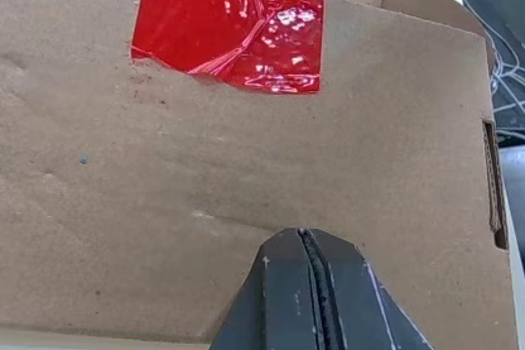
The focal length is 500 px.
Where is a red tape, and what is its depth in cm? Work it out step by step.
Pixel: (229, 27)
Edge pixels: (141, 1), (320, 47)
Span in pixels = √((320 − 141)² + (47 − 1)²) = 185 px
Real span ≈ 4.3 cm
Depth = focal length × real span ÷ span in pixels = 500 × 4.3 ÷ 185 = 11.6 cm
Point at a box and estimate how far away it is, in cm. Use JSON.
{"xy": [70, 192], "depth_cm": 9.8}
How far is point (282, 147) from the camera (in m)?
0.11
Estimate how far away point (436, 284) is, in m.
0.11
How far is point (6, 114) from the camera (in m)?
0.10
